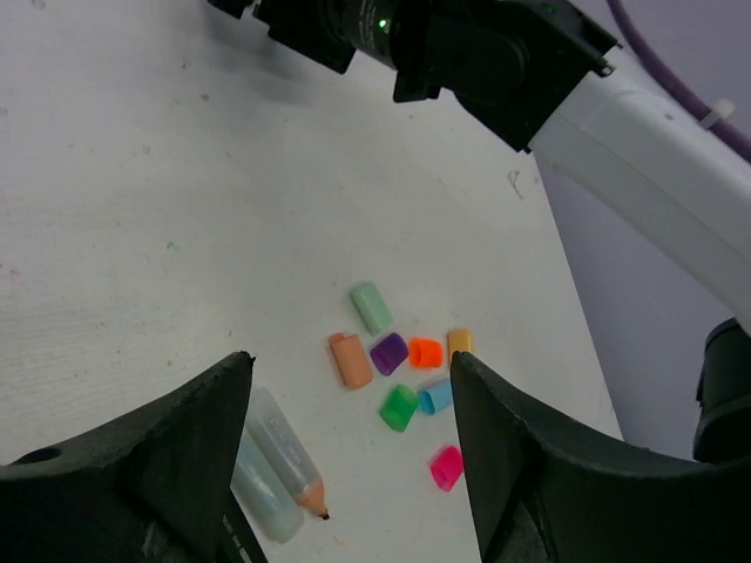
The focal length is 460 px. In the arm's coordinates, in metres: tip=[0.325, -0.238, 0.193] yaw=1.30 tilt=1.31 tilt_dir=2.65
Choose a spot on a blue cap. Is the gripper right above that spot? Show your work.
Blue cap: at (434, 398)
Spot straight below the gripper: (178, 410)
Gap right in the picture ≈ 0.213 m
Gap up in the picture ≈ 0.026 m
Picture right, in the arm's axes = (cos(yaw), sin(yaw)) = (cos(1.30), sin(1.30)) = (0.267, 0.964)
Picture up, in the arm's axes = (-sin(yaw), cos(yaw)) = (-0.964, 0.267)
Move = gap right × picture right + gap up × picture up = 0.213 × (0.267, 0.964) + 0.026 × (-0.964, 0.267) = (0.032, 0.212) m
Target = tip + move = (0.325, -0.238) + (0.032, 0.212) = (0.357, -0.026) m
Length of the move = √(0.032² + 0.212²) = 0.214 m
Lined up (within 0.02 m)? 0.214 ≥ 0.02, so no
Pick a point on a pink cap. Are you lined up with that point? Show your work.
Pink cap: at (447, 468)
Spot straight below the gripper: (178, 410)
Gap right in the picture ≈ 0.235 m
Gap up in the picture ≈ -0.032 m
Picture right, in the arm's axes = (cos(yaw), sin(yaw)) = (cos(1.30), sin(1.30)) = (0.267, 0.964)
Picture up, in the arm's axes = (-sin(yaw), cos(yaw)) = (-0.964, 0.267)
Move = gap right × picture right + gap up × picture up = 0.235 × (0.267, 0.964) + (-0.032) × (-0.964, 0.267) = (0.094, 0.218) m
Target = tip + move = (0.325, -0.238) + (0.094, 0.218) = (0.419, -0.020) m
Length of the move = √(0.094² + 0.218²) = 0.237 m
Lined up (within 0.02 m)? 0.237 ≥ 0.02, so no
